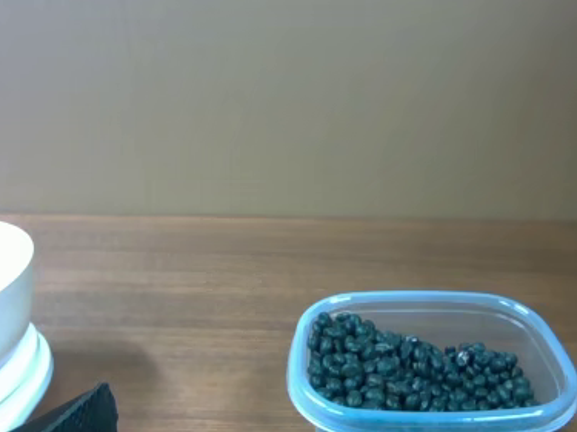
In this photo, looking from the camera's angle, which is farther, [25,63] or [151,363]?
[25,63]

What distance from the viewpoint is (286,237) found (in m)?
0.587

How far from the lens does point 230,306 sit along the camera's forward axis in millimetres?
461

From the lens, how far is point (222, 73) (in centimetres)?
58.0

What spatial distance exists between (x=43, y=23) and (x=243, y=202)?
0.933ft

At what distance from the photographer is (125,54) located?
0.583 m

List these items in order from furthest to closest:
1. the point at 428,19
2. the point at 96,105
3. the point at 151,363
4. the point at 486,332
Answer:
1. the point at 96,105
2. the point at 428,19
3. the point at 151,363
4. the point at 486,332

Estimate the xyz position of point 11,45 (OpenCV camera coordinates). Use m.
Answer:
(-0.296, -0.185, 0.592)

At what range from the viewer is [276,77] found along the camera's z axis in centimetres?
57.5

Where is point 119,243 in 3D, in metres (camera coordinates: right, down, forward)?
(-0.184, 0.031, 0.583)

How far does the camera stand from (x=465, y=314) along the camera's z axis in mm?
327

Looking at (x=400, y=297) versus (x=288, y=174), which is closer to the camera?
(x=400, y=297)

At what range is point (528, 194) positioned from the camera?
0.599m

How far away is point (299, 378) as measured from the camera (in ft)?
0.863

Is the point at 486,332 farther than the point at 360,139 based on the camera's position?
No

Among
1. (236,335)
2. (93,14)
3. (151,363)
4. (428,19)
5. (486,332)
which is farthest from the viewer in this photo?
(93,14)

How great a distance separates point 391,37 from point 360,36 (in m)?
0.034

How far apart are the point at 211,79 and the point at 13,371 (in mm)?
364

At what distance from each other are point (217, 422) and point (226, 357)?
0.213 feet

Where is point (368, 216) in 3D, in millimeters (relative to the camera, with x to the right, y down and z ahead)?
(104, 0, 632)

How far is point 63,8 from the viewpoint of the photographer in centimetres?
57.1

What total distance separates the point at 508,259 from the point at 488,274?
48mm

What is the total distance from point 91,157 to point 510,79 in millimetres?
501
